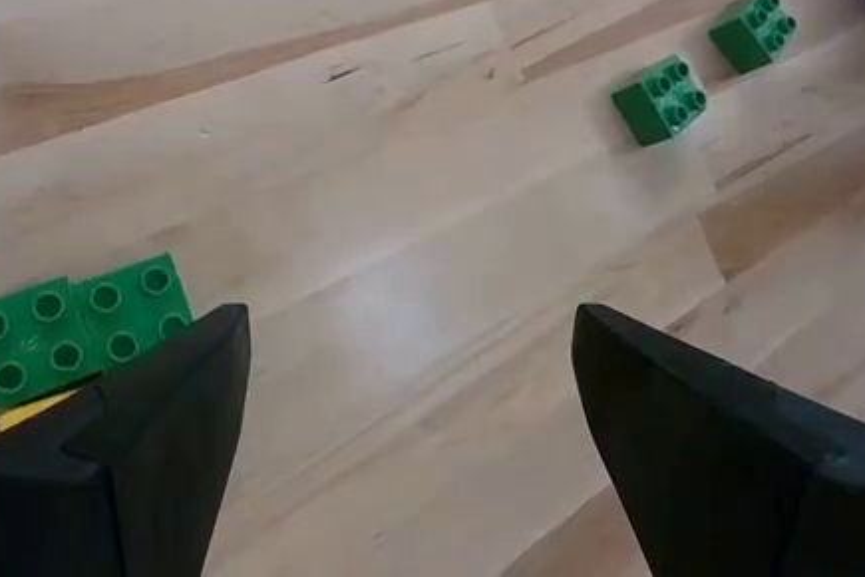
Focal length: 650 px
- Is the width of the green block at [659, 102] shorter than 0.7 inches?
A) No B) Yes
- A
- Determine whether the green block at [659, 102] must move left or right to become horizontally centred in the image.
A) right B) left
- B
